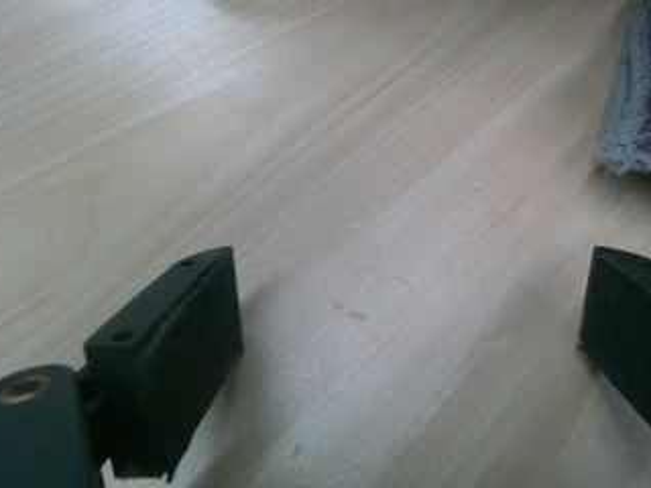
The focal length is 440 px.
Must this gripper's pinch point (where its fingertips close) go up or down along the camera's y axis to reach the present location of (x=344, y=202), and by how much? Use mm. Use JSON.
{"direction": "up", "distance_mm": 19}

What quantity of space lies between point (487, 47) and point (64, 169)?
14.1cm

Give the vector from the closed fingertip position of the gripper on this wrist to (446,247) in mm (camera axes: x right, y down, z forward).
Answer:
(11, -7, 2)

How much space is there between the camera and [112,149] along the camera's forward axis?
13.8 cm

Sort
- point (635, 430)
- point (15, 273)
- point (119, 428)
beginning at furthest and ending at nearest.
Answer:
point (15, 273) > point (635, 430) > point (119, 428)

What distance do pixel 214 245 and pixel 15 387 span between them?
63 millimetres

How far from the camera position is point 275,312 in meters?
0.11

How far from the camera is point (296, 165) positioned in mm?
130

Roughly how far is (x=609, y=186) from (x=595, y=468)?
0.08 meters

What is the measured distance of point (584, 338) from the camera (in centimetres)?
9.6

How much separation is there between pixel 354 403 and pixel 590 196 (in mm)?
86

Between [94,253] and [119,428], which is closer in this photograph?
[119,428]

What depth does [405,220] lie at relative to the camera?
0.12 meters

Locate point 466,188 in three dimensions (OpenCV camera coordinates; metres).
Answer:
(0.040, -0.016, 0.122)

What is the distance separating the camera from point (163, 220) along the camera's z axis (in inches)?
4.89

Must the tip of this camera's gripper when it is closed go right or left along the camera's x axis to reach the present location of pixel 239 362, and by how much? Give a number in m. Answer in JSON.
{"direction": "left", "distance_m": 0.040}

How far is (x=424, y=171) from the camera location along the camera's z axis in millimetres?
125

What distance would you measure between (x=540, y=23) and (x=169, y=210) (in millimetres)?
143

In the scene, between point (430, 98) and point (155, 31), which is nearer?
point (430, 98)

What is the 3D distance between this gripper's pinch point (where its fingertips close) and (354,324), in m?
0.02

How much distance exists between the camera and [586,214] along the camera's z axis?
115mm

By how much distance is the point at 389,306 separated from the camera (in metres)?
0.11

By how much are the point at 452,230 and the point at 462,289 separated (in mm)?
17

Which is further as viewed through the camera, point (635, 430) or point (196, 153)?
point (196, 153)

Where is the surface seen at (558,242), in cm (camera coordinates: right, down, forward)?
(6.2, 0.0, 11.1)

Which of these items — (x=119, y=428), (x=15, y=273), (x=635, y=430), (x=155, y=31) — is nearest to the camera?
(x=119, y=428)

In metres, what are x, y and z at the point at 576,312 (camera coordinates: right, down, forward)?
(0.061, 0.017, 0.102)
